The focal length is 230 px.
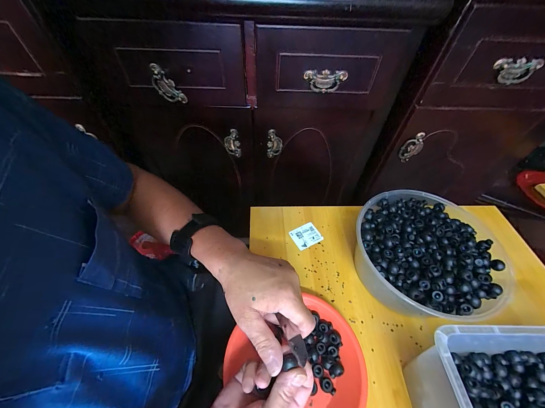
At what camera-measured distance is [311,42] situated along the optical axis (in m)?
0.42

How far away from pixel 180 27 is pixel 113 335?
0.47 meters

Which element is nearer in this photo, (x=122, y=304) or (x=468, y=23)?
(x=122, y=304)

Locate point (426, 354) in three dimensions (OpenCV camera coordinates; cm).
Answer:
(20.0, 19.6, 29.7)

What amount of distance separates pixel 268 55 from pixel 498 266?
0.54 m

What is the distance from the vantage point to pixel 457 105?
48.1 cm

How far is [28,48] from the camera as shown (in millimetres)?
407

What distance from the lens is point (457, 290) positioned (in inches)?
13.10

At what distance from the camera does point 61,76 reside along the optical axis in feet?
1.46

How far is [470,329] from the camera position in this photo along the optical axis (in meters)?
0.25

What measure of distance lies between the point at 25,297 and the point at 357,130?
631 millimetres

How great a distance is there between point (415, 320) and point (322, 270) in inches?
6.67

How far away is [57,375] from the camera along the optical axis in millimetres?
181

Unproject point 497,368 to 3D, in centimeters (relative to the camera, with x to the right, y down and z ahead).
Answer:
(29.4, 21.5, 30.0)

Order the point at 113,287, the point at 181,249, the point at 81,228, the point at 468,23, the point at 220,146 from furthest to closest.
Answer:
the point at 220,146
the point at 468,23
the point at 181,249
the point at 113,287
the point at 81,228

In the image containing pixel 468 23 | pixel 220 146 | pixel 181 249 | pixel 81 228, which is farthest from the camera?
pixel 220 146

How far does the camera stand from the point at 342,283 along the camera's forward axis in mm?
423

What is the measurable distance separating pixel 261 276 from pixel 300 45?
0.42m

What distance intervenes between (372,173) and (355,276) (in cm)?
34.2

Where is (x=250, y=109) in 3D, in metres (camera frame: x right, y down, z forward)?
(-0.053, -0.228, 0.554)

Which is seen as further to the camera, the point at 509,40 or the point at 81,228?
the point at 509,40

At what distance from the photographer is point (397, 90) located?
19.59 inches
